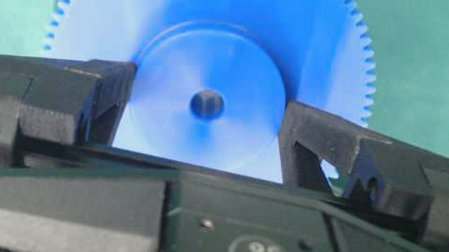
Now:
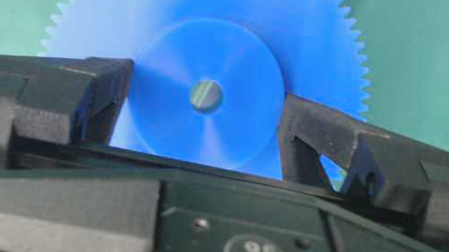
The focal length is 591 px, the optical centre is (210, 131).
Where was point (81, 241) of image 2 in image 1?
moved
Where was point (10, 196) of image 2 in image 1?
moved
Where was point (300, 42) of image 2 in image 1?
out of view
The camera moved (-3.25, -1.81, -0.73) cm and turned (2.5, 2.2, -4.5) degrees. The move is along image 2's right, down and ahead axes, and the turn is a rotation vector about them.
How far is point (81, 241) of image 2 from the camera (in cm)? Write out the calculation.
In image 1: it moved, so can't triangulate
Depth ≈ 8.6 cm
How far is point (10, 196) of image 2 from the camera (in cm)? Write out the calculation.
In image 1: it moved, so can't triangulate
Depth ≈ 9.1 cm
